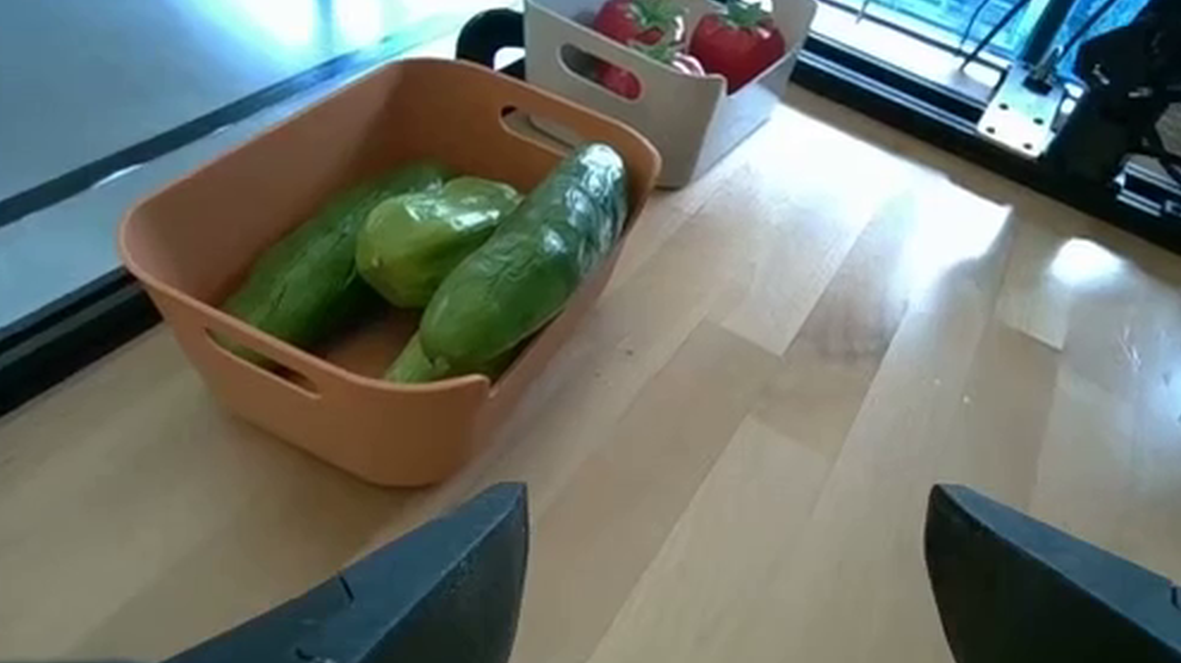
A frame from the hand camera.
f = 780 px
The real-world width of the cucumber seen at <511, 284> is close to 1.4 inches.
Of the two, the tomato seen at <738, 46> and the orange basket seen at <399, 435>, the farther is the tomato.
